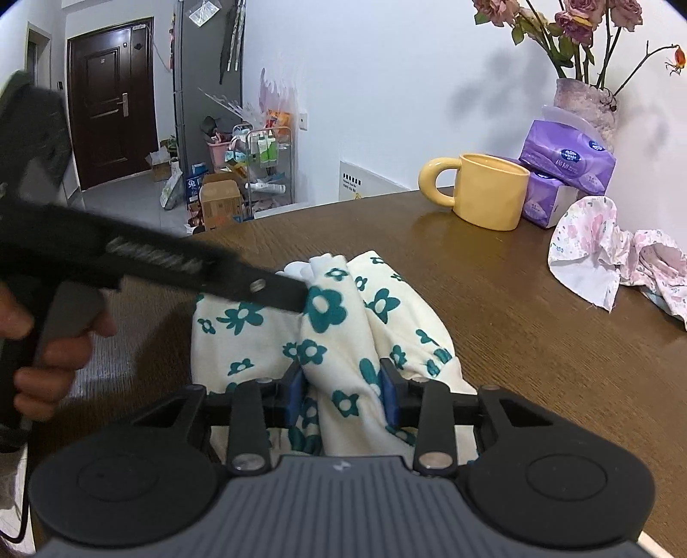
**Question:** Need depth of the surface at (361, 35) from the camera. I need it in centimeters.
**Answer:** 87.0 cm

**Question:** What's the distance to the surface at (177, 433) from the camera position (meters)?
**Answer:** 0.060 m

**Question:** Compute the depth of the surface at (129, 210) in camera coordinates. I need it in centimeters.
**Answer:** 233.2 cm

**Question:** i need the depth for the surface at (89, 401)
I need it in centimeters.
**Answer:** 14.5 cm

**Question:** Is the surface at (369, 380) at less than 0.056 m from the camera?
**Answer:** No

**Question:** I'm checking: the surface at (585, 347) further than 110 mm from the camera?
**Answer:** Yes

